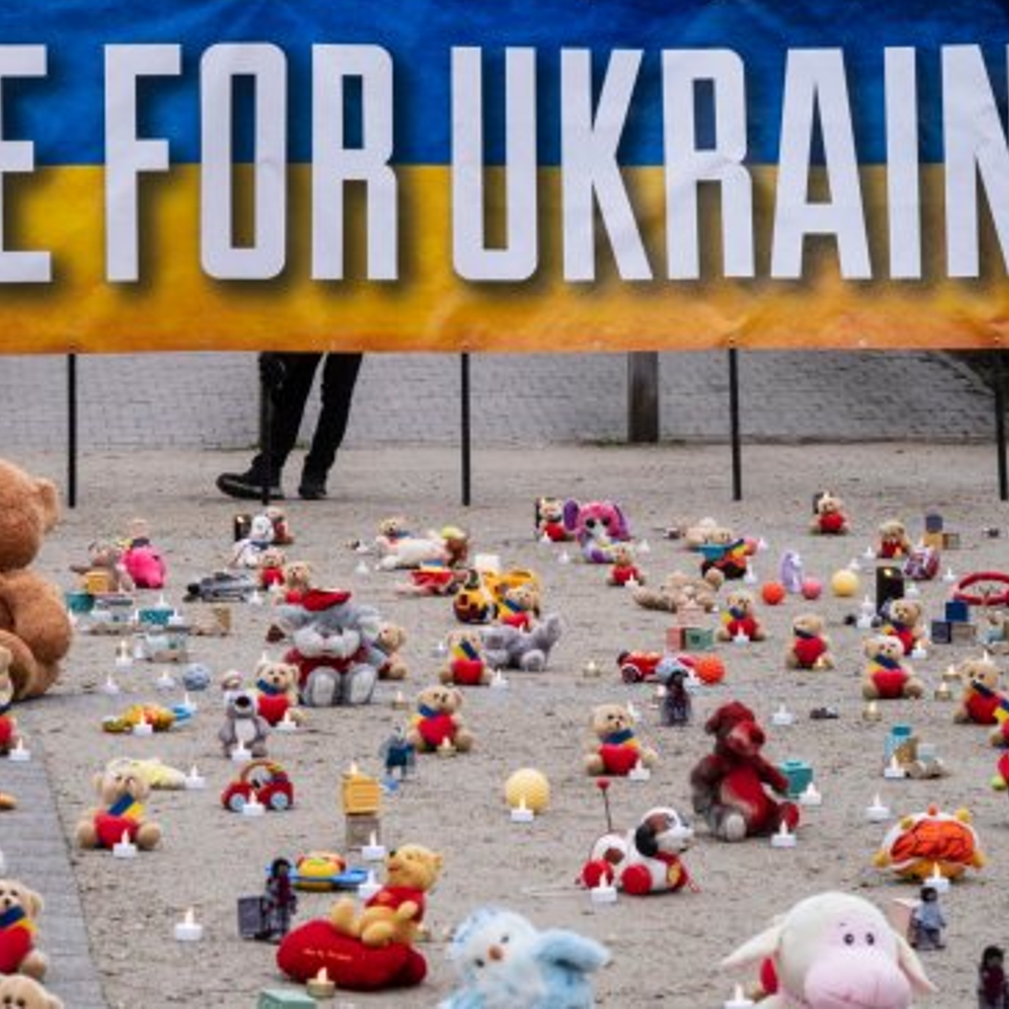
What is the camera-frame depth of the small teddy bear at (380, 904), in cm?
598.0
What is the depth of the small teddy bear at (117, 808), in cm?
713.3
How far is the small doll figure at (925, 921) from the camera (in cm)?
608.2
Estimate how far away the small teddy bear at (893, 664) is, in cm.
952.3
